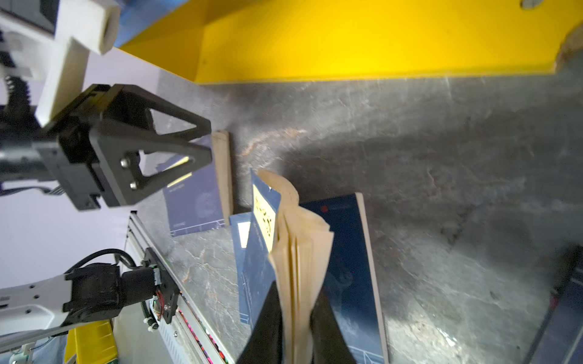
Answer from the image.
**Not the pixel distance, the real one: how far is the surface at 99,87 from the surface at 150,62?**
The surface at 150,62 lies at a distance from the surface at 99,87 of about 20.4 cm.

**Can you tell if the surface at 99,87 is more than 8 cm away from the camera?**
yes

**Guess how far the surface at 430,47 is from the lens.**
Looking through the camera, the surface at 430,47 is about 15.3 cm away.

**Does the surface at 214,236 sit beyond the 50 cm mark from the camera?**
no

